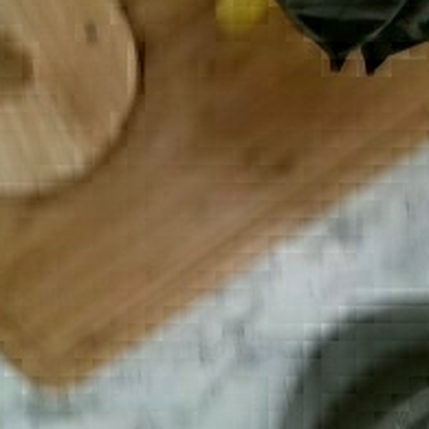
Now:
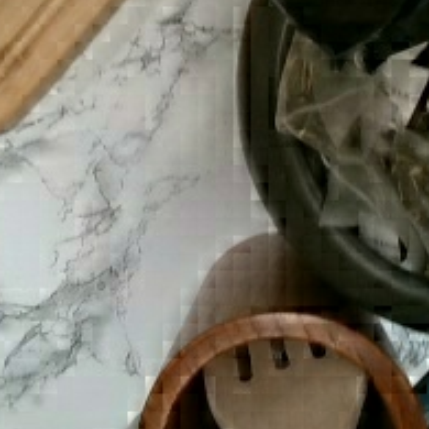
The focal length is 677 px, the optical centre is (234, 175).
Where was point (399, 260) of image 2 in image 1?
out of view
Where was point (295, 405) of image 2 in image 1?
out of view
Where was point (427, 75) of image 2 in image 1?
out of view
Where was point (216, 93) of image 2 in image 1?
[255, 401]
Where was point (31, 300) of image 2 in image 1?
out of view
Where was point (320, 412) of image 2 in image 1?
out of view
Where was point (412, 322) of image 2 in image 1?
out of view
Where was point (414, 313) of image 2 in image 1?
out of view
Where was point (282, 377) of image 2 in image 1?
out of view
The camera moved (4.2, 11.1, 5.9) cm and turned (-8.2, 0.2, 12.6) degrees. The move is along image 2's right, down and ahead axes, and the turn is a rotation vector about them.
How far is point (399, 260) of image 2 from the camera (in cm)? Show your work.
Match in image 1: out of view, so can't triangulate
Estimated depth ~ 21.1 cm
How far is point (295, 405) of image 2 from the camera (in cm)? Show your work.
Match in image 1: out of view, so can't triangulate
Estimated depth ~ 25.6 cm
